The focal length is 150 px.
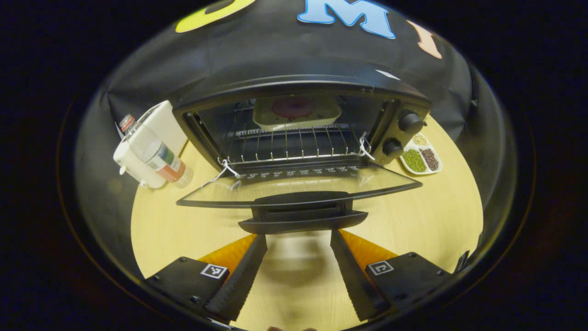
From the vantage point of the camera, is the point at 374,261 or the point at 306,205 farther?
the point at 306,205

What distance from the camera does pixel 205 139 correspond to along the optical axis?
0.19m

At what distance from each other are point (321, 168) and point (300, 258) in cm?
18.1

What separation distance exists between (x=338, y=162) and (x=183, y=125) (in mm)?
259

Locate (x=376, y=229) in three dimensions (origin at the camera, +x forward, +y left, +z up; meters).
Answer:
(0.202, -0.141, -0.120)

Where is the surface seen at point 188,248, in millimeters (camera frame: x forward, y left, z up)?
(188, 209, -181)

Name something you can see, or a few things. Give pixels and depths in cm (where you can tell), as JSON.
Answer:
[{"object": "door handle", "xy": [303, 214], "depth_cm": 11.2}, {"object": "electric oven", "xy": [294, 133]}, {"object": "food dish", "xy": [296, 112]}]

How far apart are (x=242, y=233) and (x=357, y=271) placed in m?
0.20

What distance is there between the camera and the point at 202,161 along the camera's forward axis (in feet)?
1.01

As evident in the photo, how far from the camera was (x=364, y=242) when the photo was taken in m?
0.10

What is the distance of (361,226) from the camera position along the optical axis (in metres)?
0.21

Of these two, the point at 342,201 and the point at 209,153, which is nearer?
the point at 342,201

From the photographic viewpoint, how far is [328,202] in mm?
113

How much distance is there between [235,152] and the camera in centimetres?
25.7

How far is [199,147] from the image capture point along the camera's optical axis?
18.7cm

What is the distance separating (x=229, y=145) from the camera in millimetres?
252

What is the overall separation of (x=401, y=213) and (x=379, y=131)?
0.18m

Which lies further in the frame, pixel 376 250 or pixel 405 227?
pixel 405 227
